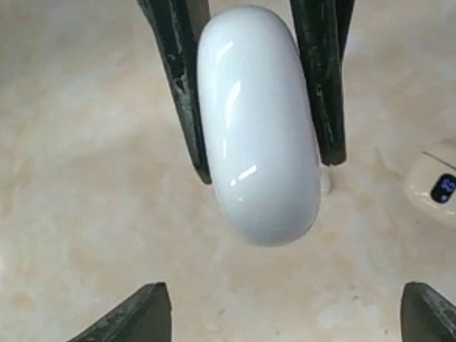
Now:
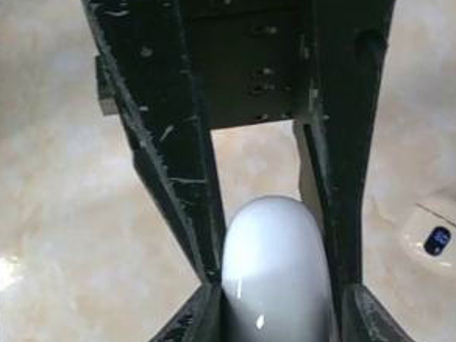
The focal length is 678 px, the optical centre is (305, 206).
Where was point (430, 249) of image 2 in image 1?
[436, 196]
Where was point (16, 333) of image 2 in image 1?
[5, 287]
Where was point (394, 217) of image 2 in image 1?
[398, 168]
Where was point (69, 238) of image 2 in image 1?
[62, 190]
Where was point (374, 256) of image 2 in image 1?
[377, 207]
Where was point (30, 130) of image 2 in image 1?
[23, 82]
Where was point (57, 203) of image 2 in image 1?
[49, 155]
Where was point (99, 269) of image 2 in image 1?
[92, 221]
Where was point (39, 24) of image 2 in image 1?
out of view
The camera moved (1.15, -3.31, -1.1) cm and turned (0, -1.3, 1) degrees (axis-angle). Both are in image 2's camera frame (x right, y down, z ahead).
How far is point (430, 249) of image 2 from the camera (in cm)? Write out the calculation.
Same point in image 1: (436, 196)
Lens distortion: small
Without the rotation = (436, 196) rotated by (0, 1.3, -1) degrees = (452, 194)
Shift in y = 194 - 249 = -55 px
Pixels from centre = 194 - 206 = -12 px
Depth = (focal length * move down - pixels from centre * move ahead) / shift = (678 * (-3.31) - (-12) * (-1.1)) / (-55) = (-2244.18 - 13.2) / (-55) = -2257.38 / (-55) = 41.0 cm
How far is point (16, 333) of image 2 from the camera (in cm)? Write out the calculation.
Same point in image 1: (5, 287)
Lens distortion: small
Without the rotation = (5, 287) rotated by (0, 1.3, -1) degrees = (25, 291)
Shift in y = 291 - 333 = -42 px
Pixels from centre = 291 - 206 = 85 px
Depth = (focal length * move down - pixels from centre * move ahead) / shift = (678 * (-3.31) - 85 * (-1.1)) / (-42) = (-2244.18 - (-93.5)) / (-42) = -2150.68 / (-42) = 51.2 cm
